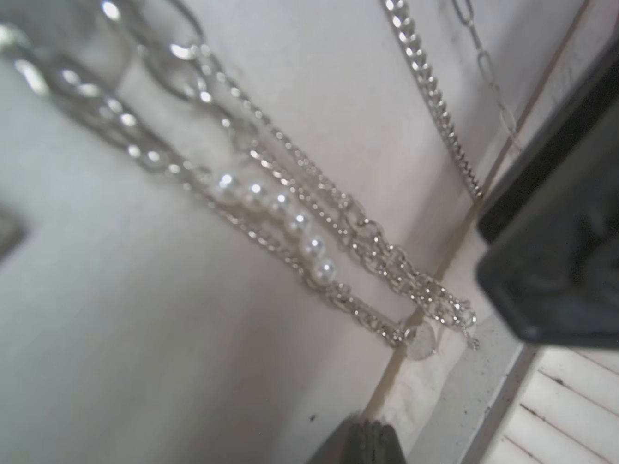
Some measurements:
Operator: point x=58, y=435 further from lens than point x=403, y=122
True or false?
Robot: False.
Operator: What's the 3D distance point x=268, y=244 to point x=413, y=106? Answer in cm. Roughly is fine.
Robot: 5
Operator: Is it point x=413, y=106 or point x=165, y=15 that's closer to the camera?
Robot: point x=165, y=15
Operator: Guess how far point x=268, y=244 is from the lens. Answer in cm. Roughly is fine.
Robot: 6
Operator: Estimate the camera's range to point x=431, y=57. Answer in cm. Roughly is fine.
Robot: 8
